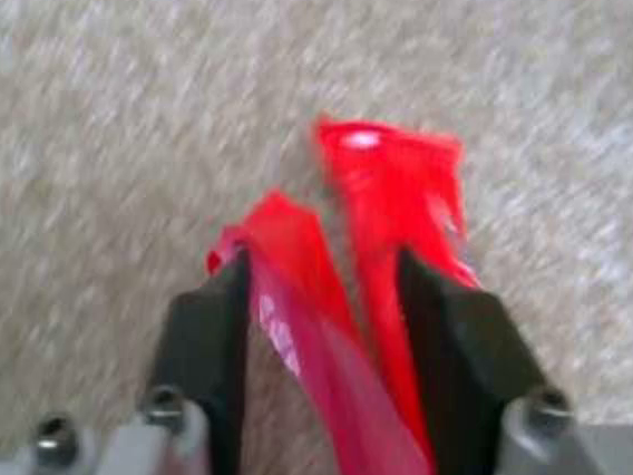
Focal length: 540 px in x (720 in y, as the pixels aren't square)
(1) Which is the more faraway one, the surface at (113,7) or the red wrapper at (368,261)?
Solution: the surface at (113,7)
(2) I need the actual distance from the red wrapper at (368,261) to the surface at (368,173), not the on-screen one. Round it.
Solution: about 0.03 metres
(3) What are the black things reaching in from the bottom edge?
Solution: They look like the fingers of the gripper.
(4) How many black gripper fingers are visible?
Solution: Two black gripper fingers are visible.
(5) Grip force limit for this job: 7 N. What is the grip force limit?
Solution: The grip force limit is 7 N.
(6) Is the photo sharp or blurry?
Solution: The photo is blurry.
